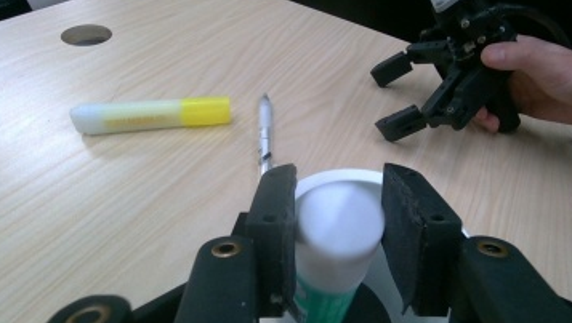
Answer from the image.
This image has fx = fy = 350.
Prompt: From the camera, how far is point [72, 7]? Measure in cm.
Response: 44.2 centimeters

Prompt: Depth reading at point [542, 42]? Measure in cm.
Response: 26.1 centimeters

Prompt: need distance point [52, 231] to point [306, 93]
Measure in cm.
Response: 24.6 centimeters

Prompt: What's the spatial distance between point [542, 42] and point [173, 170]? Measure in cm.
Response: 30.3 centimeters

